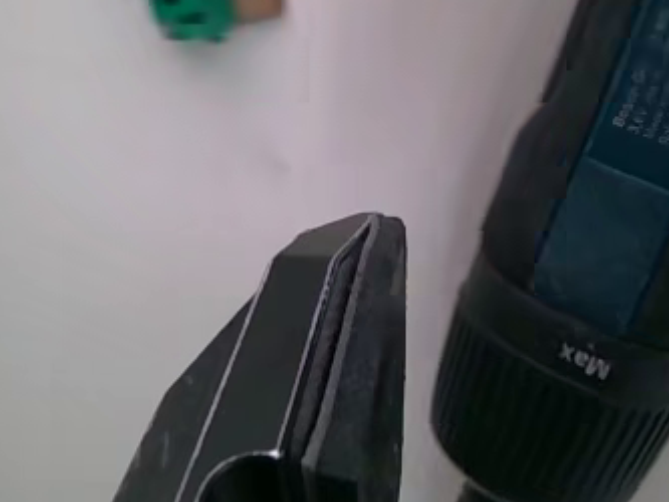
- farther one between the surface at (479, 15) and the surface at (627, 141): surface at (479, 15)
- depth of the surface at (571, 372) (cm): 9.8
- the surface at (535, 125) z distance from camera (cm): 10.0
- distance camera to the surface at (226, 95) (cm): 15.5
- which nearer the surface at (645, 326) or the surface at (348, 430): surface at (348, 430)
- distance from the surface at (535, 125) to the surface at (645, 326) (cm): 2.9
